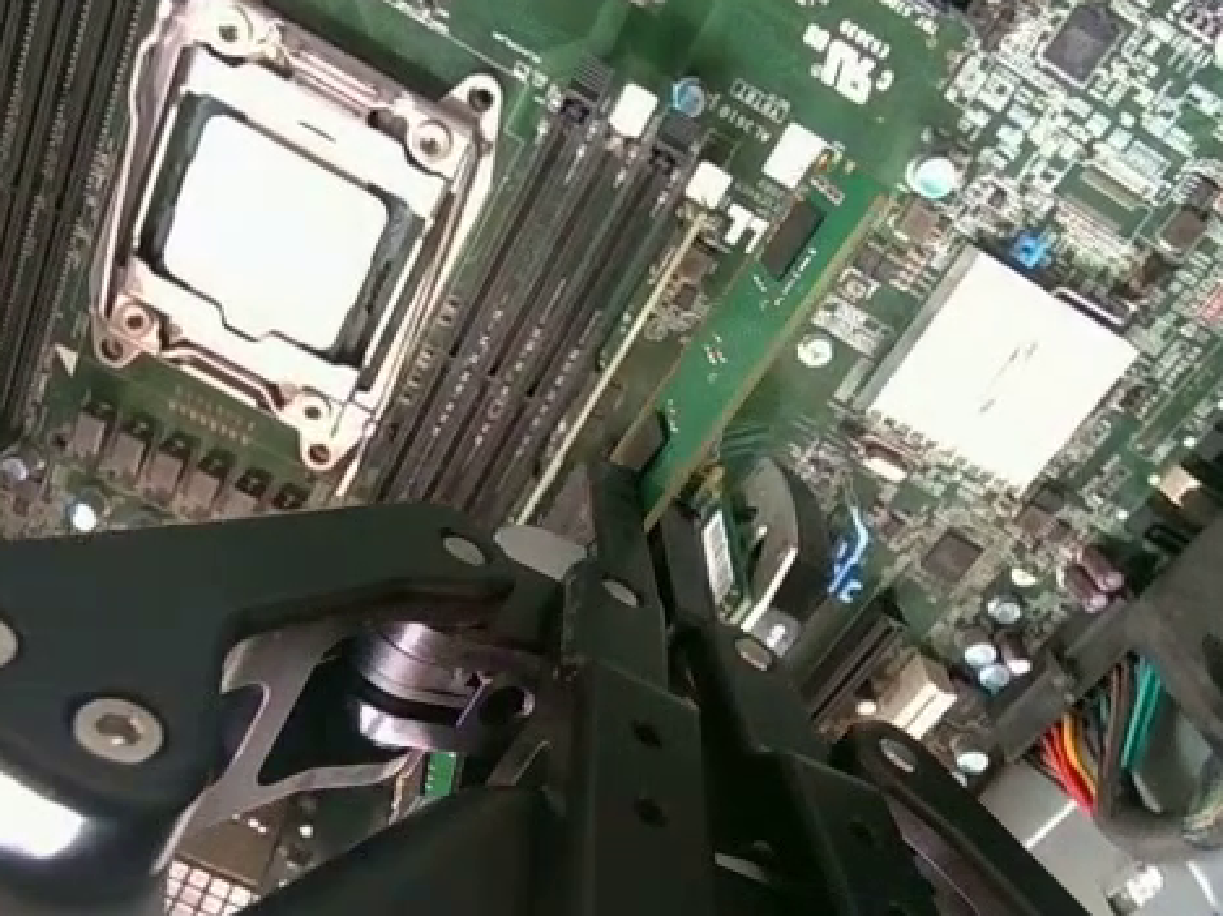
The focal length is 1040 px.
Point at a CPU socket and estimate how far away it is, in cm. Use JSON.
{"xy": [298, 202], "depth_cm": 22.6}
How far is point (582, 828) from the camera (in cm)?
8.0
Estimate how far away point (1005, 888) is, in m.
0.11
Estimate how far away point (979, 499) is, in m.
0.26
